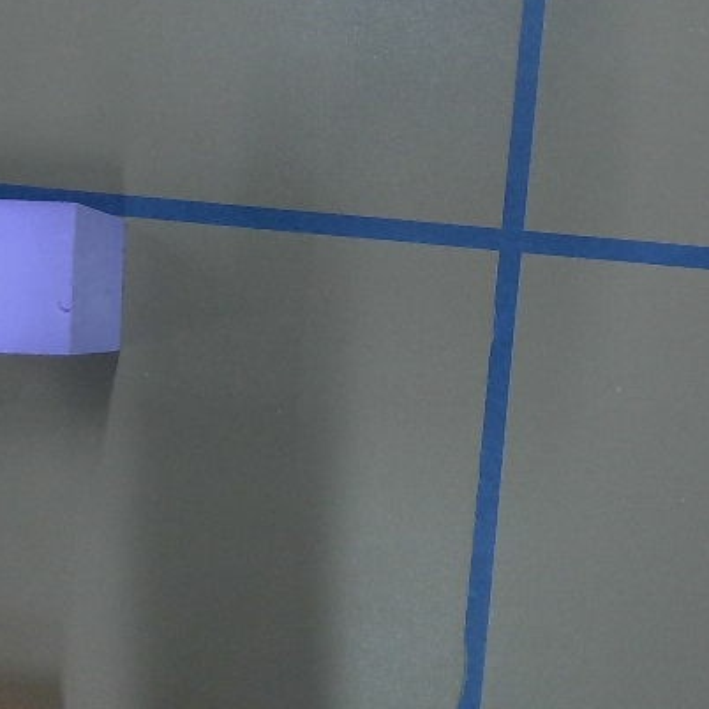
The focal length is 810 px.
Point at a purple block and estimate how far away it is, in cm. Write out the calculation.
Pixel: (20, 276)
Edges: (18, 352), (24, 202)
Span in the image = √((24 - 18)² + (352 - 202)²) = 150 px
True span ≈ 5.9 cm
Depth = focal length × true span / span in the image = 810 × 5.9 / 150 = 31.9 cm
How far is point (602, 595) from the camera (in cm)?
36.6
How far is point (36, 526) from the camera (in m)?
0.373
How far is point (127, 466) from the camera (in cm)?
37.4
